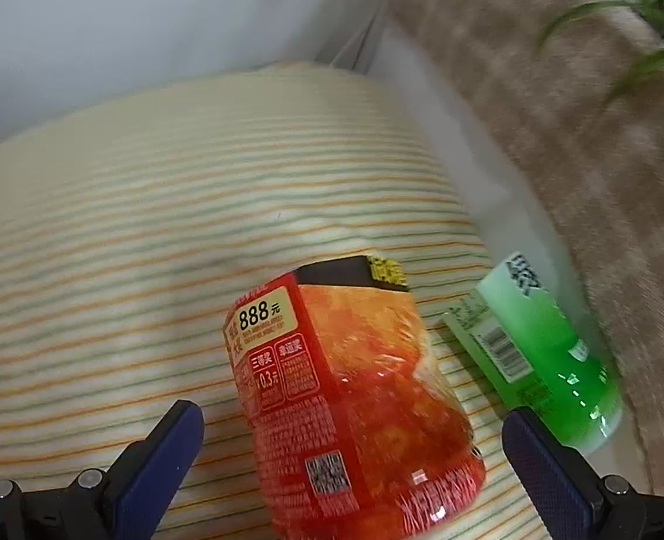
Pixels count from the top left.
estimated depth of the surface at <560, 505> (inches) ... 2
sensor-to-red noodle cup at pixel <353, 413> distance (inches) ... 4
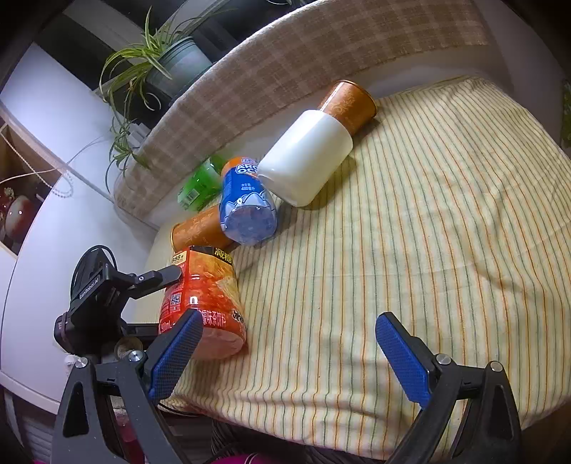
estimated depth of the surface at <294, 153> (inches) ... 8
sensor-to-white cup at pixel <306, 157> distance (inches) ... 8
